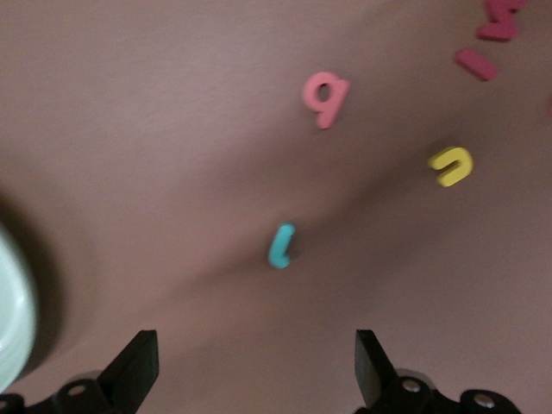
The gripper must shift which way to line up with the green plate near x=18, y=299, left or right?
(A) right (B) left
B
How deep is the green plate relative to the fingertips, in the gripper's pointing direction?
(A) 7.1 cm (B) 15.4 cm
A
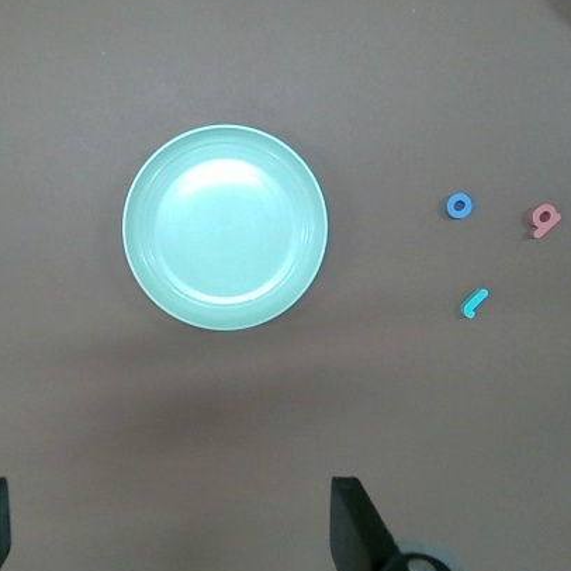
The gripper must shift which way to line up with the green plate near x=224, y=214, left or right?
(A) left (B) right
B
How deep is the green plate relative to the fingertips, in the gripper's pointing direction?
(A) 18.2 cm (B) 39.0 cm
B
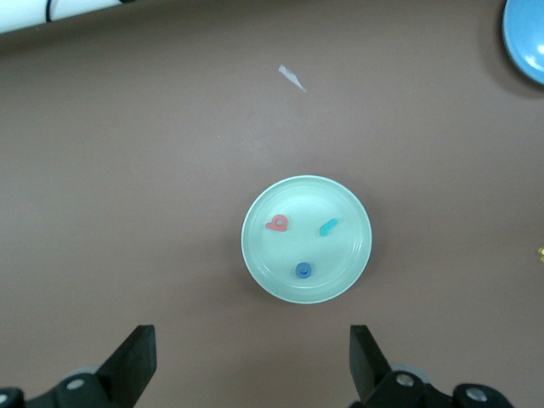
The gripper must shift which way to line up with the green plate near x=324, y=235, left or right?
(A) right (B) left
A
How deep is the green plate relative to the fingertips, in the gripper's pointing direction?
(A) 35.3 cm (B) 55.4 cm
A
